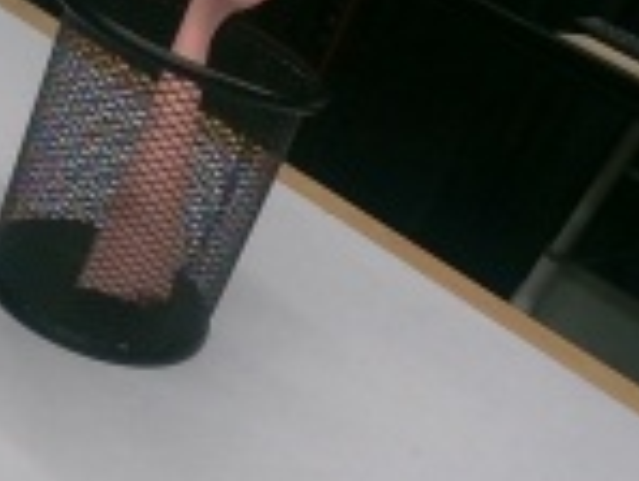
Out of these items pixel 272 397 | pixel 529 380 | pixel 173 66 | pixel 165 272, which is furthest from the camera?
pixel 529 380

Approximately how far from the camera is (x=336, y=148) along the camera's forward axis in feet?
6.640

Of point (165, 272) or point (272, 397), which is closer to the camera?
point (165, 272)

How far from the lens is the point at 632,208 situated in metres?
1.758

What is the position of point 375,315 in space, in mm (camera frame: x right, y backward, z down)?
(24, -426, 34)

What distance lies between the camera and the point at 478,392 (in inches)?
15.73

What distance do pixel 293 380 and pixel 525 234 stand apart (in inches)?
60.67

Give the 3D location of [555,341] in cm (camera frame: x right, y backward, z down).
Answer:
(13.5, -55.9, 6.0)

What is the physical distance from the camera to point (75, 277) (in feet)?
0.924

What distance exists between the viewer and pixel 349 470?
11.90 inches

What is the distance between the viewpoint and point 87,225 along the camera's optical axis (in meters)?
0.276

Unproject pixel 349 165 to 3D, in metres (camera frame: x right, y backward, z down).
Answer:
(0.056, -2.007, -0.154)

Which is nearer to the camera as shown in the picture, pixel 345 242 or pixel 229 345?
pixel 229 345

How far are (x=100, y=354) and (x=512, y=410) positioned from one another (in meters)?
0.191

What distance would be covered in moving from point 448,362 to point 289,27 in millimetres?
1653

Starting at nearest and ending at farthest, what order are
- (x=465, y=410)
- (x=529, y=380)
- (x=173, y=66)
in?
(x=173, y=66) < (x=465, y=410) < (x=529, y=380)

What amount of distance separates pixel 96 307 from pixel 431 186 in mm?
1660

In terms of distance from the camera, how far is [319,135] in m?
2.044

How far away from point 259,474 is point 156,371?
5.1cm

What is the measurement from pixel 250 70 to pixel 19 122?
0.556 ft

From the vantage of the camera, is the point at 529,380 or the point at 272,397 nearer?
the point at 272,397

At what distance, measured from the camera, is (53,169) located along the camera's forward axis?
10.91 inches

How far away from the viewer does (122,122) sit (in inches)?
10.35
